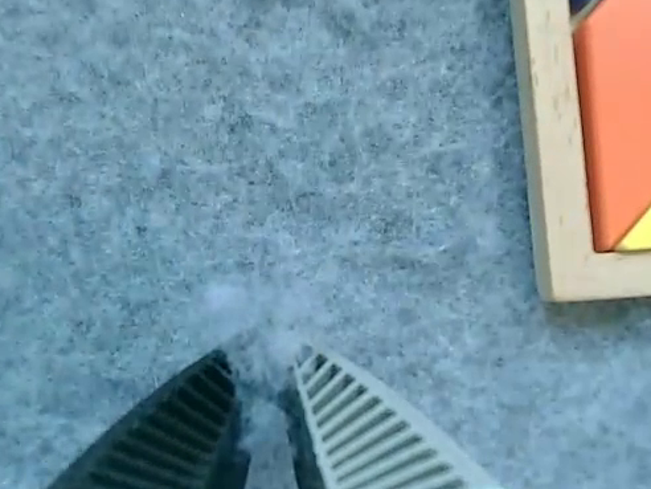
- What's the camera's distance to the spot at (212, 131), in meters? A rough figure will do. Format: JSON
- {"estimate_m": 0.14}
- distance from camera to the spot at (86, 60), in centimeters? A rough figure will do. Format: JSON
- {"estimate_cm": 14}
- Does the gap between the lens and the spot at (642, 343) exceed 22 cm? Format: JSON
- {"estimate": false}
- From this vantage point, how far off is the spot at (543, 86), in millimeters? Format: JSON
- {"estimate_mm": 134}
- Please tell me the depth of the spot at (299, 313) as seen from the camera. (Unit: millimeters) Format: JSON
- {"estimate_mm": 135}
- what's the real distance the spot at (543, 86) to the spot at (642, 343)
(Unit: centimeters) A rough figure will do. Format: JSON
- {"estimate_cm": 6}
